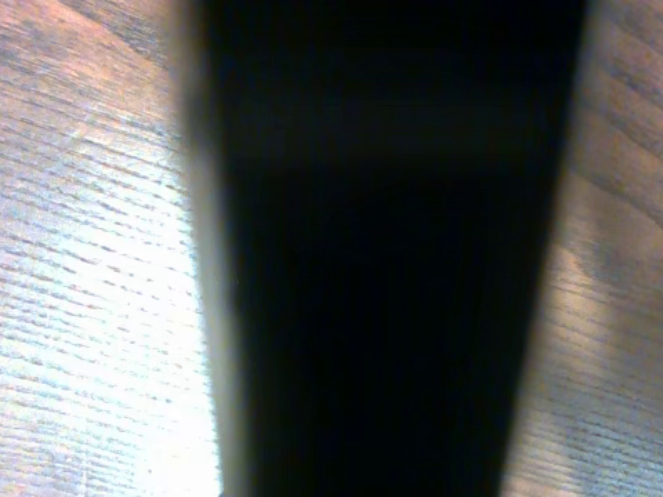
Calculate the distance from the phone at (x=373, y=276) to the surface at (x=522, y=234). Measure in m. Measured in 3D, the distance from the phone at (x=373, y=276) to the surface at (x=522, y=234) is 0.043 m.
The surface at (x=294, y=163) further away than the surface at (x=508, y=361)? No.
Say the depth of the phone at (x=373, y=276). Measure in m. The distance between the camera and the phone at (x=373, y=276) comes out to 0.121 m.
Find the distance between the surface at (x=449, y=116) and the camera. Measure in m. In this image, the depth of the surface at (x=449, y=116) is roughly 0.110 m.
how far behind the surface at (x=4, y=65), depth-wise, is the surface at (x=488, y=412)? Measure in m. Along the optical axis, the surface at (x=488, y=412) is offset behind the surface at (x=4, y=65) by 0.041 m.
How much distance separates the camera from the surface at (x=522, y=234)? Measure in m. The surface at (x=522, y=234) appears at a camera distance of 0.122 m.
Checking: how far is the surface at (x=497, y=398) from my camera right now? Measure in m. From where the picture was taken, the surface at (x=497, y=398) is about 0.139 m away.
